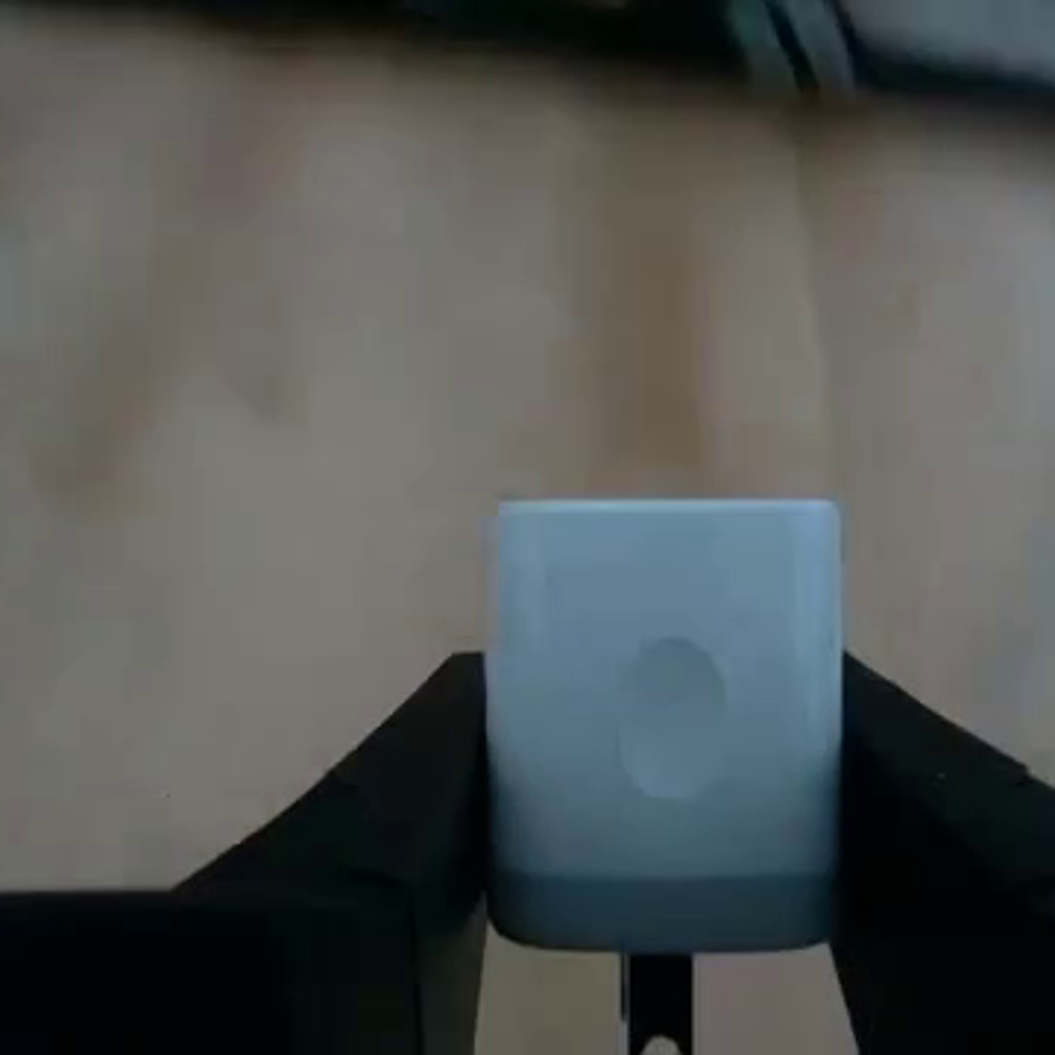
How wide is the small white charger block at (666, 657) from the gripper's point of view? 3.2 cm, roughly.
